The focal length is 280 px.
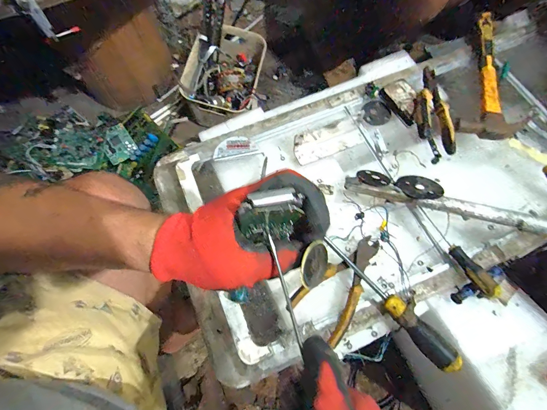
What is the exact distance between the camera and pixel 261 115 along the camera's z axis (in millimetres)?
565

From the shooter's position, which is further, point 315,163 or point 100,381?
point 315,163

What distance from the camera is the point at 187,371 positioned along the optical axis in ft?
2.18

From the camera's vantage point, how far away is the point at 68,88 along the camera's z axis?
92.3 cm

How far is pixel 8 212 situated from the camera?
0.23 m

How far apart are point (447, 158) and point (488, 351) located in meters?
0.31

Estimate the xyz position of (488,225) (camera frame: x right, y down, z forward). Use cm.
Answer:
(34.8, 3.3, 46.0)

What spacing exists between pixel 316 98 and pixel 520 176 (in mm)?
396

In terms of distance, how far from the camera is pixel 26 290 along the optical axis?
0.29 m

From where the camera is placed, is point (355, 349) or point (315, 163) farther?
point (315, 163)

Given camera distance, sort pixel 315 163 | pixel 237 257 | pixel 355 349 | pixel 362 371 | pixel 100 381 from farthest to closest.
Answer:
pixel 362 371
pixel 315 163
pixel 355 349
pixel 100 381
pixel 237 257

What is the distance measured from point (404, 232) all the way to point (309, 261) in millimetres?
301

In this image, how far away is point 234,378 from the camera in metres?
0.39

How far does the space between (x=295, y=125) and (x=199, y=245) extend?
399 mm

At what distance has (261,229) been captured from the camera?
219mm

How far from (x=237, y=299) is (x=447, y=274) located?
0.33m

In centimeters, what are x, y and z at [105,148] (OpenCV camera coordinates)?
(-46.6, -15.7, 78.6)

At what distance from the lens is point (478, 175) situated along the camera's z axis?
527mm

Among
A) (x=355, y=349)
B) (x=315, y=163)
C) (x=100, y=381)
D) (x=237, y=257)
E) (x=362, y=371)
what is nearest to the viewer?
(x=237, y=257)

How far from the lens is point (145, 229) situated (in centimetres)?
23.1

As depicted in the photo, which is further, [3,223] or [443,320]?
[443,320]

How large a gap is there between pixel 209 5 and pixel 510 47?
2.546 ft

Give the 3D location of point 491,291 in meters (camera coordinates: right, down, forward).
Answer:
(0.309, 0.122, 0.402)
